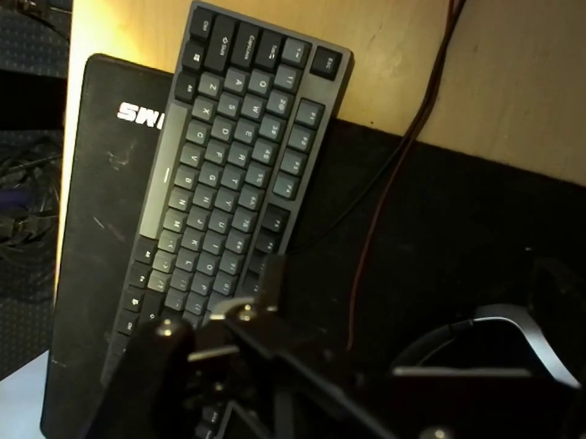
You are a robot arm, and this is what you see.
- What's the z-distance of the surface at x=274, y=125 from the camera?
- 33.1 cm.
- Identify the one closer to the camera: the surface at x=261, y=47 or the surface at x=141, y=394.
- The surface at x=141, y=394.
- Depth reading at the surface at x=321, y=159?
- 36.3 cm.
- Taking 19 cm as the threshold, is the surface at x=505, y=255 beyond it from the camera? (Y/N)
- Y.
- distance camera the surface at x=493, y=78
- 32.2 cm.
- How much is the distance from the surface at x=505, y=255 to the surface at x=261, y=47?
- 24.6 cm.
